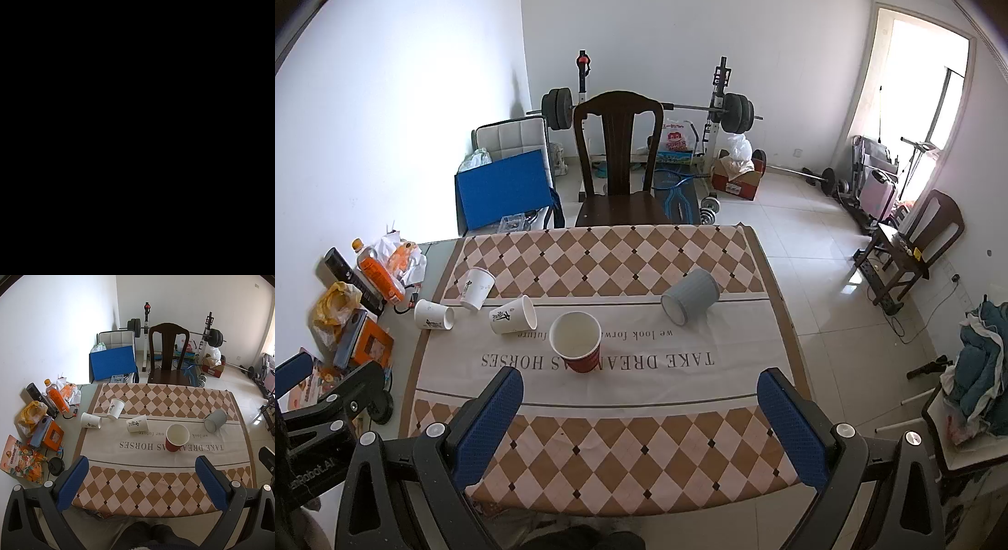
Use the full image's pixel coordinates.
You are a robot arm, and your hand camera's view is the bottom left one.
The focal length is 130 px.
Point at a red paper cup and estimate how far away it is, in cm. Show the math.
Location: (176, 437)
Edges: (165, 437), (189, 437)
Apparent size = 189 - 165 = 24 px
True size ≈ 9.1 cm
Distance = focal length * true size / apparent size = 130 * 9.1 / 24 = 49.3 cm
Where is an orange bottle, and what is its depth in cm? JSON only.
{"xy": [55, 397], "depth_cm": 53.9}
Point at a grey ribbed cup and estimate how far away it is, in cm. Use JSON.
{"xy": [215, 420], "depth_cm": 52.6}
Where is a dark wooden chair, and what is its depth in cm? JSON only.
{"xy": [168, 355], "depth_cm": 125.4}
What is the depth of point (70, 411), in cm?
66.6
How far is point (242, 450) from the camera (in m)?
0.51
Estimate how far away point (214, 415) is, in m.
0.54
